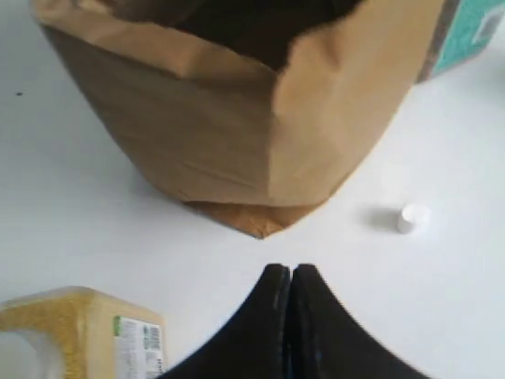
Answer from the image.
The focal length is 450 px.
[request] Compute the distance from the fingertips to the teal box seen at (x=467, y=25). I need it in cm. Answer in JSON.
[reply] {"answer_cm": 32.0}
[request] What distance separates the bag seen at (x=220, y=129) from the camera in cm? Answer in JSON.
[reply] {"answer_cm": 19.3}
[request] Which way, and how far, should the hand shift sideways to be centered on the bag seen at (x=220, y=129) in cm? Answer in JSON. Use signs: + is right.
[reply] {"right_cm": -2.8}
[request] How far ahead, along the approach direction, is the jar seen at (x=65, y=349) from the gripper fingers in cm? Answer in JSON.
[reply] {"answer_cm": 7.3}
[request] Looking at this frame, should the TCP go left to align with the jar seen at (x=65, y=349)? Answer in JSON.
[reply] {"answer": true}
